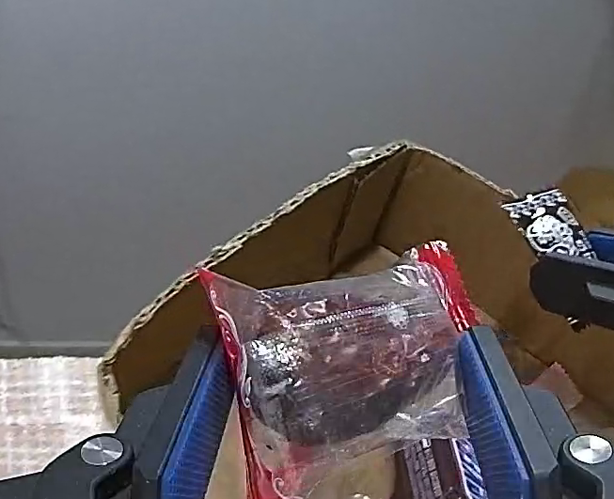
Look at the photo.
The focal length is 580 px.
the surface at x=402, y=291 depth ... 5.1 inches
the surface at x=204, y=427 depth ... 3.8 inches
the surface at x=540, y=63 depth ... 25.2 inches
